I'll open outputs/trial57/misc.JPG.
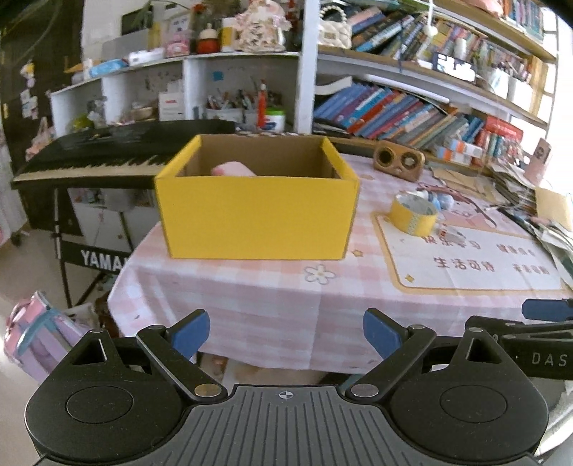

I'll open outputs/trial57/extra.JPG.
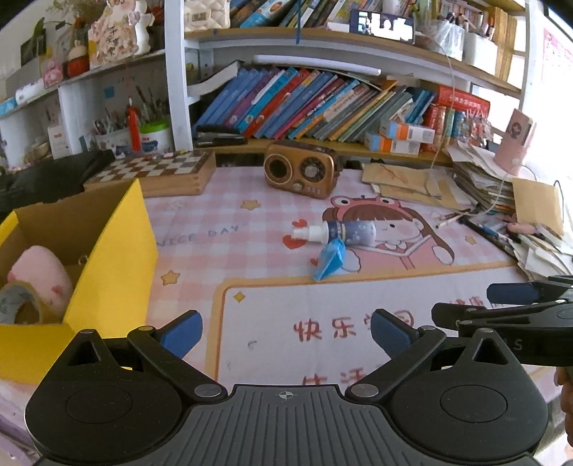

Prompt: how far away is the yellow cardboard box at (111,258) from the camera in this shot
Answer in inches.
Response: 7.7 inches

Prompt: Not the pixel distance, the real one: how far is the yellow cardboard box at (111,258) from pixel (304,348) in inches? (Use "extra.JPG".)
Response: 7.8 inches

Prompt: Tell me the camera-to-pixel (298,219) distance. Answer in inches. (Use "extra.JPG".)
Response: 16.9 inches

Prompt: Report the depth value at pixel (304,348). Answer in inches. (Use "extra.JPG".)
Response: 9.8 inches

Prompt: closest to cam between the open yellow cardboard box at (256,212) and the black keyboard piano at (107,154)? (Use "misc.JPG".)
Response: the open yellow cardboard box

